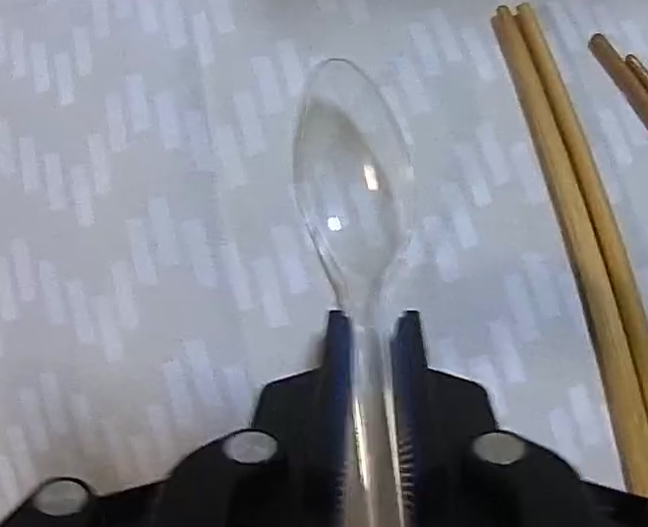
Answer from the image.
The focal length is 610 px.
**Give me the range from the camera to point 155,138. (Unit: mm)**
149 millimeters.

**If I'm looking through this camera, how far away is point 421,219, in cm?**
14.5 centimeters.

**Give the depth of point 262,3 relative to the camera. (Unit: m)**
0.154 meters.

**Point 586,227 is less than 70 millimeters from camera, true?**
Nope.

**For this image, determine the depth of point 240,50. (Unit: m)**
0.152 meters.

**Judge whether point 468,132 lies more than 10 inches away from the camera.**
Nope.

